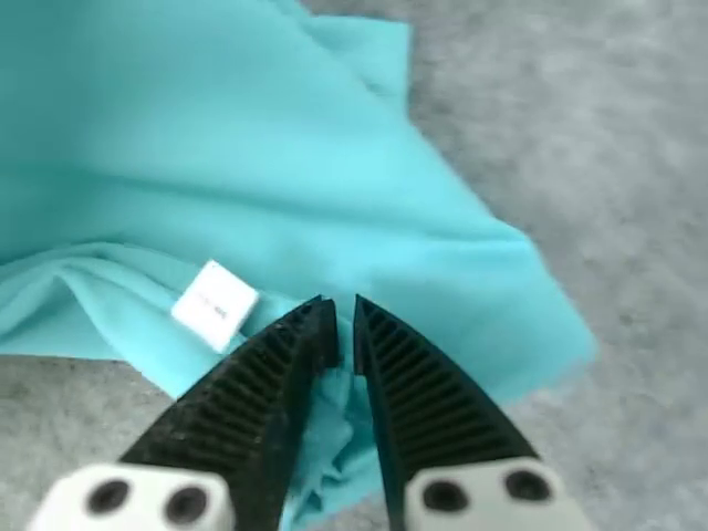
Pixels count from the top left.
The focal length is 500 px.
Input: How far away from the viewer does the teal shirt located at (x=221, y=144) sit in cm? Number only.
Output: 14.2
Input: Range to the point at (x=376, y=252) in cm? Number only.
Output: 15.2
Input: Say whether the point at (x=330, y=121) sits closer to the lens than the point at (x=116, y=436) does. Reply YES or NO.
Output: YES
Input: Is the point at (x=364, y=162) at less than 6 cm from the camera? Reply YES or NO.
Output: NO
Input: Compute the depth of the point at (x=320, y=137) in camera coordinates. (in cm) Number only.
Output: 14.0
